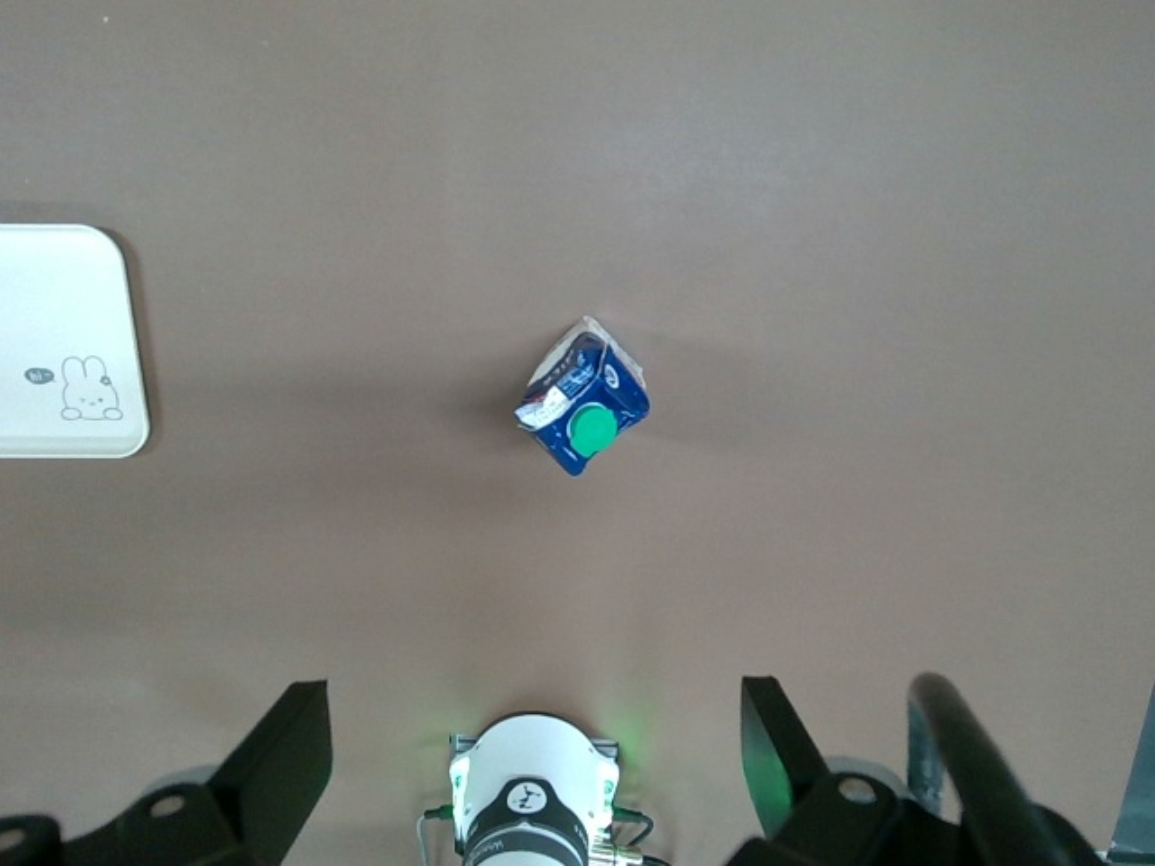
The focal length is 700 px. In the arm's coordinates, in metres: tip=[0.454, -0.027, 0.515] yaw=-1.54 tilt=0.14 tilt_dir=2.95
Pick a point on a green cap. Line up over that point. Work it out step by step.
Green cap: at (591, 424)
Where the gripper would land: (575, 405)
Error right in the image ≈ 0.011 m
Error up in the image ≈ -0.013 m
Image right, in the arm's axes = (cos(yaw), sin(yaw)) = (cos(-1.54), sin(-1.54)) = (0.031, -1.000)
Image up, in the arm's axes = (-sin(yaw), cos(yaw)) = (1.000, 0.031)
Move = error right × image right + error up × image up = 0.011 × (0.031, -1.000) + (-0.013) × (1.000, 0.031) = (-0.013, -0.011) m
Goal = tip + move = (0.454, -0.027) + (-0.013, -0.011) = (0.441, -0.038) m
Distance to move = √((-0.013)² + (-0.011)²) = 0.017 m
Already lined up (within 0.02 m)? 0.017 < 0.02, so yes
